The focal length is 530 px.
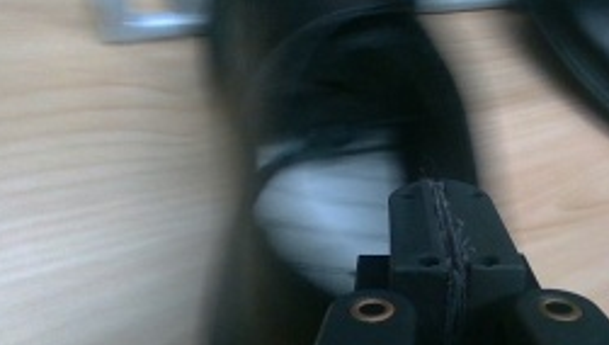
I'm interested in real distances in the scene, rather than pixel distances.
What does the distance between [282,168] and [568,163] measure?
208 millimetres

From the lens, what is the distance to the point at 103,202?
0.740 ft

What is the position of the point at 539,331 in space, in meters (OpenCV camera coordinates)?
(0.031, 0.021, 0.064)

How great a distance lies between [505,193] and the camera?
269 millimetres

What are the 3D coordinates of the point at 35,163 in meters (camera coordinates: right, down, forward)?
(-0.106, -0.003, 0.230)

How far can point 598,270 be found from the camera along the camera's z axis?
252 mm

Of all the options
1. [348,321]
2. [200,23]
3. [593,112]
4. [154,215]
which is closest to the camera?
[348,321]

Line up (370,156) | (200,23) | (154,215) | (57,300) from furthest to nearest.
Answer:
(200,23) > (154,215) > (57,300) > (370,156)

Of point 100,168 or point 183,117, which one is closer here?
point 100,168

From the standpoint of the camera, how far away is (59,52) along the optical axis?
10.45 inches

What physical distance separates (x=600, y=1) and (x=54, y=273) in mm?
332

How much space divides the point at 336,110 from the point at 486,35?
0.722 ft

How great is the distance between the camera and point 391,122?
16.9 centimetres

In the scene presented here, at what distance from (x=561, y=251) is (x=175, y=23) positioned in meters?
0.228

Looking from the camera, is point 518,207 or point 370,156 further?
point 518,207

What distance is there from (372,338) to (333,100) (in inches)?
4.52

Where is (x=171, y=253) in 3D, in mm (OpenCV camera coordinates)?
(-52, 33, 218)

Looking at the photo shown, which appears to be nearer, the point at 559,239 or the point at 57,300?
the point at 57,300

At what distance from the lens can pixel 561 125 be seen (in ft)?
1.023

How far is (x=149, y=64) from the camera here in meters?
0.272

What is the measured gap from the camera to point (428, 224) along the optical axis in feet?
0.312

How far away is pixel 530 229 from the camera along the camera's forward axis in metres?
0.259

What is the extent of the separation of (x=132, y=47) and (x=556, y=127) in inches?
9.55
